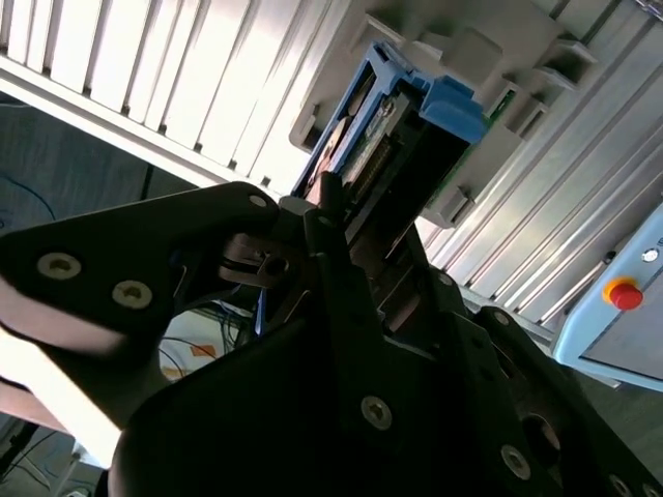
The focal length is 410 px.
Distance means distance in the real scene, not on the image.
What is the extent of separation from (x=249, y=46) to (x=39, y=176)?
4.250 ft

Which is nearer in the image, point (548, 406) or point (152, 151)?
point (548, 406)

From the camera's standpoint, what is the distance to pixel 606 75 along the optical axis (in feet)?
1.252

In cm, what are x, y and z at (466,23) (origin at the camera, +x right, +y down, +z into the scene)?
(12.1, -19.7, 36.0)

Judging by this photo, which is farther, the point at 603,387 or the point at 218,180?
the point at 603,387

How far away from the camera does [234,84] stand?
0.397 m

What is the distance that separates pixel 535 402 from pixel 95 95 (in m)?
0.459

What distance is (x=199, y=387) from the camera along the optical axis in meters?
0.064

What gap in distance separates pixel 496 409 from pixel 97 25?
45.1 centimetres

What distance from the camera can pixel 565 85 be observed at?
1.148ft

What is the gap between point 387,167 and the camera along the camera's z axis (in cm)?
12.9

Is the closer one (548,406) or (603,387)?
(548,406)

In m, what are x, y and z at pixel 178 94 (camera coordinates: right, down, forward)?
(-0.150, -0.150, 0.404)

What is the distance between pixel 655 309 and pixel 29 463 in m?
2.583

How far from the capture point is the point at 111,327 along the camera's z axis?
64 millimetres

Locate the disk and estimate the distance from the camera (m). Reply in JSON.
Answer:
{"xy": [387, 136], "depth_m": 0.131}

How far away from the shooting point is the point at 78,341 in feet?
0.214

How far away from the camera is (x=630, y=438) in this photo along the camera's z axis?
203.0 centimetres
